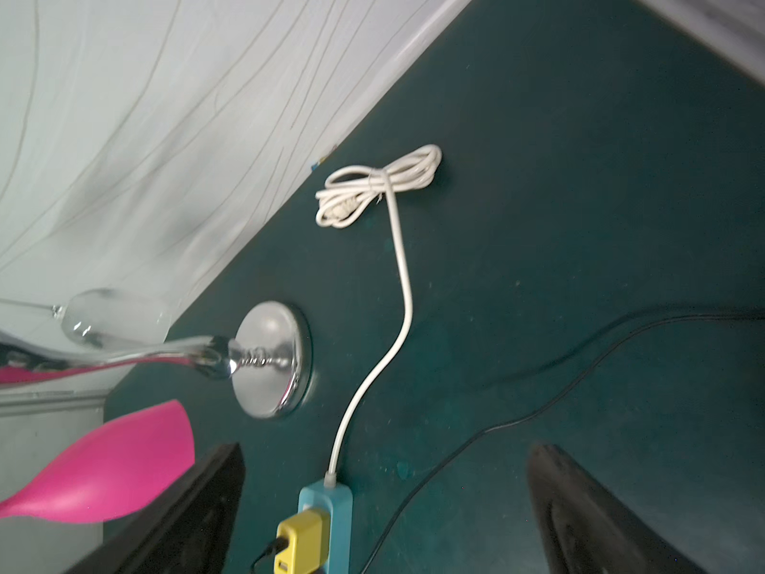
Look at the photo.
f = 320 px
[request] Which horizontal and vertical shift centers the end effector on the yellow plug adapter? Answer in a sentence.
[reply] Jog 6.5 centimeters to the left and 23.7 centimeters down.
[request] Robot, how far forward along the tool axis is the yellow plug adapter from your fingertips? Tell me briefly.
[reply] 10.8 centimeters more.
